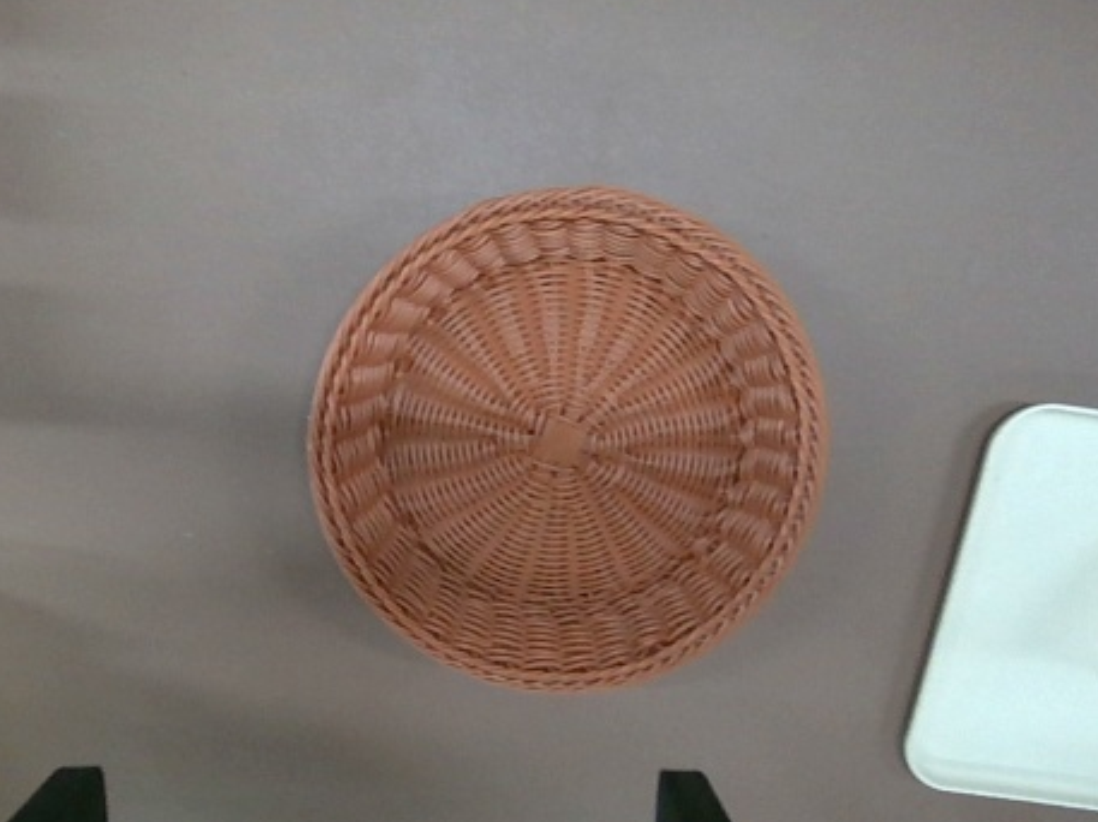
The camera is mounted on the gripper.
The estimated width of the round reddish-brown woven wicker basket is 29 cm.
